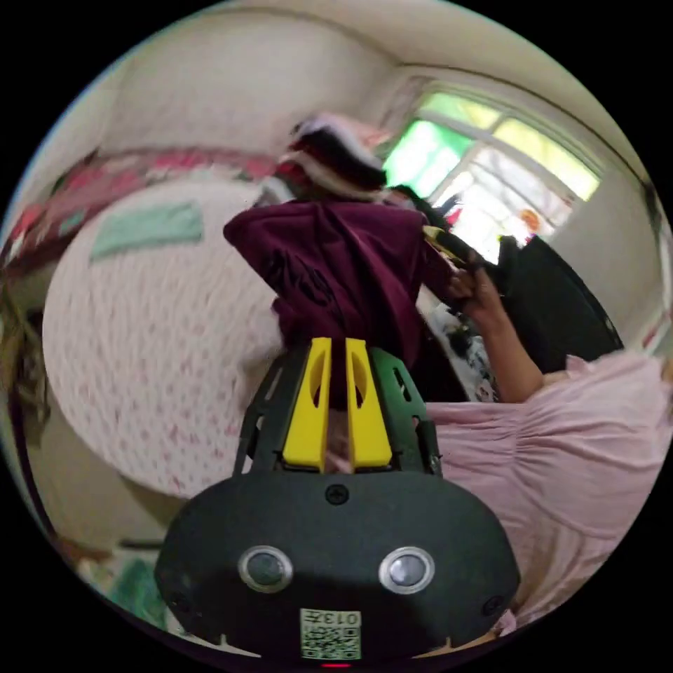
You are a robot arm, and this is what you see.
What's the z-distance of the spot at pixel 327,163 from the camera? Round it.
~40 cm
